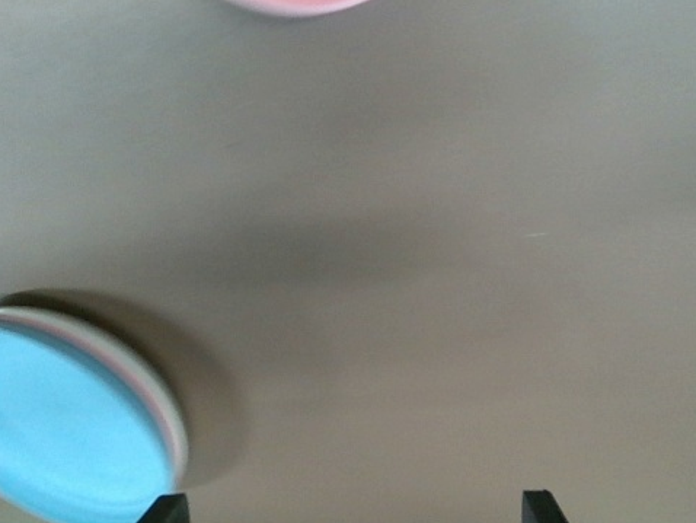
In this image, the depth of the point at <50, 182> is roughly 36.0cm.
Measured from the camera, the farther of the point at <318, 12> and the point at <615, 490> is the point at <615, 490>.
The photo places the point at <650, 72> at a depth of 26.1cm.
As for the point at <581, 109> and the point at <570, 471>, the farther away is the point at <570, 471>.
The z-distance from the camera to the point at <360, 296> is 35.3cm.
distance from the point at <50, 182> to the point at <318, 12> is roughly 21.0cm
